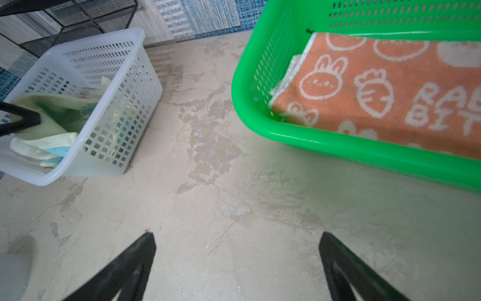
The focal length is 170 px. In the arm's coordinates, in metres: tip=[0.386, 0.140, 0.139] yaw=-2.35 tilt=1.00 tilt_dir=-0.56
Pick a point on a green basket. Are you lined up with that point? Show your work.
Green basket: at (338, 146)
Going straight down, the gripper lands at: (269, 245)
Gap right in the image ≈ 0.070 m
Gap up in the image ≈ 0.058 m
Image right, in the arm's axes = (cos(yaw), sin(yaw)) = (cos(-2.35), sin(-2.35)) = (-0.703, -0.711)
Image up, in the arm's axes = (-sin(yaw), cos(yaw)) = (0.711, -0.703)
Move = gap right × image right + gap up × image up = 0.070 × (-0.703, -0.711) + 0.058 × (0.711, -0.703) = (-0.008, -0.091) m
New position = tip + move = (0.386, 0.140) + (-0.008, -0.091) = (0.378, 0.049) m
Length of the move = √((-0.008)² + (-0.091)²) = 0.091 m
Lined up (within 0.02 m)? 0.091 ≥ 0.02, so no
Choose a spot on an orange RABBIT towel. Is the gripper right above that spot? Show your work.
Orange RABBIT towel: at (377, 85)
Going straight down, the gripper lands at: (269, 245)
Gap right in the image ≈ 0.145 m
Gap up in the image ≈ 0.149 m
Image right, in the arm's axes = (cos(yaw), sin(yaw)) = (cos(-2.35), sin(-2.35)) = (-0.703, -0.711)
Image up, in the arm's axes = (-sin(yaw), cos(yaw)) = (0.711, -0.703)
Move = gap right × image right + gap up × image up = 0.145 × (-0.703, -0.711) + 0.149 × (0.711, -0.703) = (0.004, -0.208) m
New position = tip + move = (0.386, 0.140) + (0.004, -0.208) = (0.390, -0.068) m
Length of the move = √(0.004² + (-0.208)²) = 0.208 m
Lined up (within 0.02 m)? 0.208 ≥ 0.02, so no
